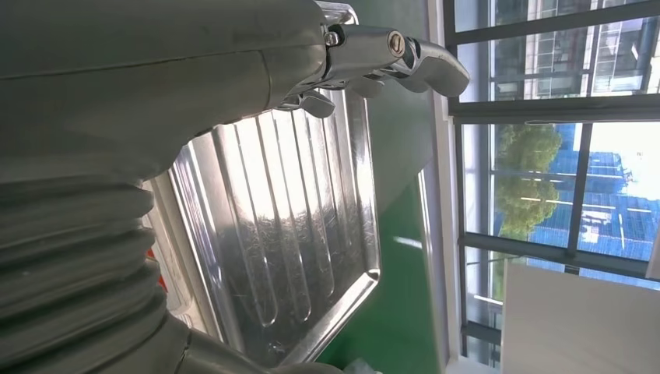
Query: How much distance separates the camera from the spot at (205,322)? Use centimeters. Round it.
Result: 25 centimeters.
